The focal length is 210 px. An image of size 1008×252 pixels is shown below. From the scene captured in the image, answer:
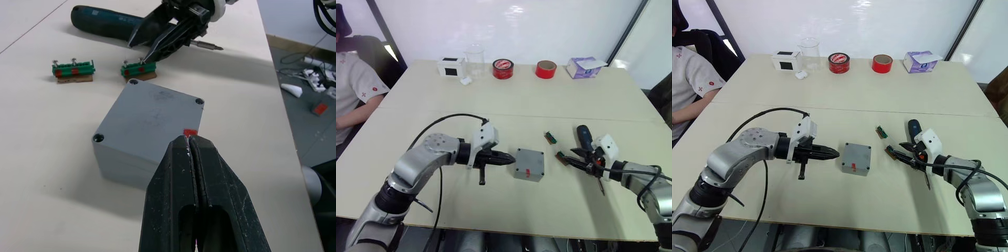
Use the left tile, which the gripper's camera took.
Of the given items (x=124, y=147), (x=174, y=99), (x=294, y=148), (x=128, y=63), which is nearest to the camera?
(x=124, y=147)

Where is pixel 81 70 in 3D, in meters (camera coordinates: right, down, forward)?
(-0.105, -0.065, 0.252)

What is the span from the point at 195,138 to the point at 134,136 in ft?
0.247

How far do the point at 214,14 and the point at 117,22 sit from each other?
0.457ft

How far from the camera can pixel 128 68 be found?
0.259m

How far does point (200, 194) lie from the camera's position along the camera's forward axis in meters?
0.061

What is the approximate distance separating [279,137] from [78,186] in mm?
226

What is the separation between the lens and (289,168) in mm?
222

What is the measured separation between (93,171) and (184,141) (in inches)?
5.13

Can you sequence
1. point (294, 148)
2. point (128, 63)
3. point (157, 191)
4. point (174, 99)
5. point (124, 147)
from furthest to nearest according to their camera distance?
point (128, 63) → point (294, 148) → point (174, 99) → point (124, 147) → point (157, 191)

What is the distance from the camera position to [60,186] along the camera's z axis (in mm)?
171

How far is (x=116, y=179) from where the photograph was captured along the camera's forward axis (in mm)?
179

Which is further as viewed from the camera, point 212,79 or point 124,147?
point 212,79

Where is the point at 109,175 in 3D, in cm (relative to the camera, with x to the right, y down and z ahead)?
(-4.9, 4.4, 17.6)

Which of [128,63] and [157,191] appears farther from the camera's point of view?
[128,63]

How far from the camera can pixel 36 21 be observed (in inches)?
12.82

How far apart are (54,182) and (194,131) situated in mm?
125

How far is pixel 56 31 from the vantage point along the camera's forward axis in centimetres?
31.5

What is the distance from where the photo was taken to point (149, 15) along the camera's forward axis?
0.892ft

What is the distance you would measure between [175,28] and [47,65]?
171mm

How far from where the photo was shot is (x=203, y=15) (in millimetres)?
237

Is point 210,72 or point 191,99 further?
point 210,72

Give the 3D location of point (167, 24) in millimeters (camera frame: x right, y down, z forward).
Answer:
(0, -140, 290)
